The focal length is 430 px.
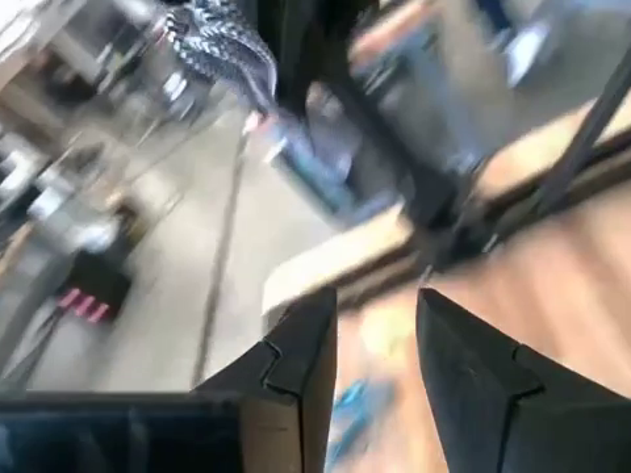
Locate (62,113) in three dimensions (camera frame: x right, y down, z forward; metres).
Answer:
(-2.863, -1.395, 5.013)

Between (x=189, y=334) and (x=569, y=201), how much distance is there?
261.1 cm

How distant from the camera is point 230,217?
11.460ft

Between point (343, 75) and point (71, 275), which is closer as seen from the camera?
point (343, 75)

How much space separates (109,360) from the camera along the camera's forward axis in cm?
323.2

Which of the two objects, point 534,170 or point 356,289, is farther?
point 356,289

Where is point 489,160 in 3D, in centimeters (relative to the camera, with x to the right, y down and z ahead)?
(30.3, -13.1, 72.0)

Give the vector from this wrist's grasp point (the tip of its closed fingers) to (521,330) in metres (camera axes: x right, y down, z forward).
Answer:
(0.245, 0.100, 0.414)

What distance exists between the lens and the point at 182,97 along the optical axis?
5.717m

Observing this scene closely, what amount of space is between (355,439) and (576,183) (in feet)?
1.561

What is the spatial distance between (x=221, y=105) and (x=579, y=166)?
5.467 meters

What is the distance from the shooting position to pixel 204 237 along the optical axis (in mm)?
3561

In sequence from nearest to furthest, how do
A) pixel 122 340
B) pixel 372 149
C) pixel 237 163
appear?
pixel 372 149
pixel 122 340
pixel 237 163

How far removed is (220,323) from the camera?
2680 mm

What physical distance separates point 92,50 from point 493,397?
6245 millimetres

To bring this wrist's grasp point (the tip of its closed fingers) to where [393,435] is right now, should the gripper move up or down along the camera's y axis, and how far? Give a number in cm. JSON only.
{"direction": "down", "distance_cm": 24.0}

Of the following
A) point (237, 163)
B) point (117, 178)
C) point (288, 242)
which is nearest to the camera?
point (288, 242)

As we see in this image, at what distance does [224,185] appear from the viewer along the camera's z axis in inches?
156.46

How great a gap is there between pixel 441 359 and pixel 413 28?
1530 millimetres

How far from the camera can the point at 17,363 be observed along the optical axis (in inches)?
125.35

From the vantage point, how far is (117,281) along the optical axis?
12.038ft

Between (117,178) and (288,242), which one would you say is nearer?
(288,242)

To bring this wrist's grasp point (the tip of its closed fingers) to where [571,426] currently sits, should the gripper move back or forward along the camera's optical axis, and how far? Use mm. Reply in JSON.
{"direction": "back", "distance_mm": 63}

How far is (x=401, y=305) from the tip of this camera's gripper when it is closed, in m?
0.579

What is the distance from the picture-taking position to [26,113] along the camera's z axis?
472.2 cm

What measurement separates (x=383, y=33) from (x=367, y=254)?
970 mm

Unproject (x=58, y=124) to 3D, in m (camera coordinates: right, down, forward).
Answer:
(-2.851, -1.251, 4.917)
